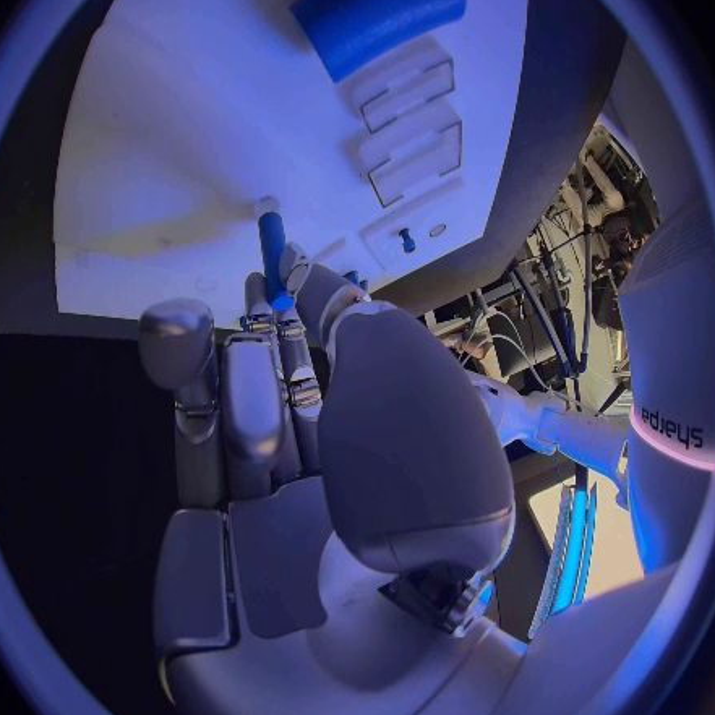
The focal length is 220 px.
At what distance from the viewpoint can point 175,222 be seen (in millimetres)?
104

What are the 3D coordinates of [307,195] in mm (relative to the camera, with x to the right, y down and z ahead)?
(-36, -96, 140)

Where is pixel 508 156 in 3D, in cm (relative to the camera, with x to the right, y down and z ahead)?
(15.4, -15.6, 15.0)

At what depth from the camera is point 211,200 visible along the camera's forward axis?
0.348 feet

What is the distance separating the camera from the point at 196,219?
0.11 m

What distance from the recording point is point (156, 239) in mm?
104

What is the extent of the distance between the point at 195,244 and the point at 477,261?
1.609ft

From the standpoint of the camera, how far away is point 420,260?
0.31 m

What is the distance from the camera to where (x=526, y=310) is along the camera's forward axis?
1.23 meters

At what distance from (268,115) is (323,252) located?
0.441 feet

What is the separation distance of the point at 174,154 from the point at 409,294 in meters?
0.45

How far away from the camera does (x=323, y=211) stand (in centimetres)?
16.1

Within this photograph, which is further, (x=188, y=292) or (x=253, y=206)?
(x=188, y=292)

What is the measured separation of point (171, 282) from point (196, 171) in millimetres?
109

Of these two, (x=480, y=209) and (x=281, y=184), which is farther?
(x=480, y=209)

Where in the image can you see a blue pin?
(271, 250)

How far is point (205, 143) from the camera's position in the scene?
0.240 ft

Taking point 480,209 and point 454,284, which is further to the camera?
point 454,284
